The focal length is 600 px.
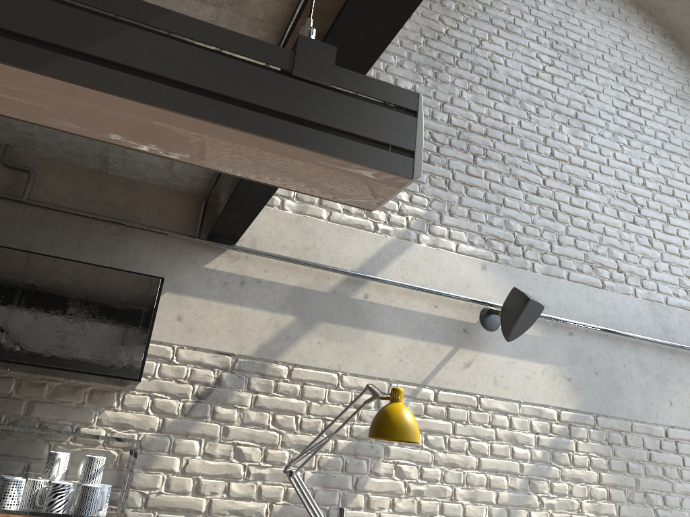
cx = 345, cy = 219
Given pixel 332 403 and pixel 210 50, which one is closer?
pixel 210 50

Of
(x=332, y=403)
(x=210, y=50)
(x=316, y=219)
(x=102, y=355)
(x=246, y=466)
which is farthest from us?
(x=316, y=219)

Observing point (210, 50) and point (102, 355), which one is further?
point (102, 355)

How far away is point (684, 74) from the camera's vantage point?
491 cm

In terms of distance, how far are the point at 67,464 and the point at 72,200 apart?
3.80 ft

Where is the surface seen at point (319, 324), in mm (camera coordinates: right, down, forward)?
(-129, 534, 3051)

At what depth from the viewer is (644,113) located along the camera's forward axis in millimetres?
4550

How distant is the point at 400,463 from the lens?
2986 mm

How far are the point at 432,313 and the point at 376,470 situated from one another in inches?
34.5

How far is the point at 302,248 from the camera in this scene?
315 centimetres

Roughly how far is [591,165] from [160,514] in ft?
11.2

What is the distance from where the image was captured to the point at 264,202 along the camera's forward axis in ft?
8.04

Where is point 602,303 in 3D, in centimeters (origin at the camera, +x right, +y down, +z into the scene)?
(164, 54, 380)

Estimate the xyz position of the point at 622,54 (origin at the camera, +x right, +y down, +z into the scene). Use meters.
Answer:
(2.18, -1.30, 4.68)

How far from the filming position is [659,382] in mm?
3773

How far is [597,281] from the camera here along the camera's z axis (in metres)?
3.84

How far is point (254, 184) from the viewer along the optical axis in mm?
2288

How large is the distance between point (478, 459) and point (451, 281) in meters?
0.96

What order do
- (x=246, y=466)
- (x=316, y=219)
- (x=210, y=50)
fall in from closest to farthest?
(x=210, y=50)
(x=246, y=466)
(x=316, y=219)

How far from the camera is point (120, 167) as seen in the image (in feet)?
9.24

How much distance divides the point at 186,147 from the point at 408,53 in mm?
3380

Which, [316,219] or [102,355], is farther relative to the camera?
[316,219]

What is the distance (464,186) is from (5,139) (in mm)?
2480
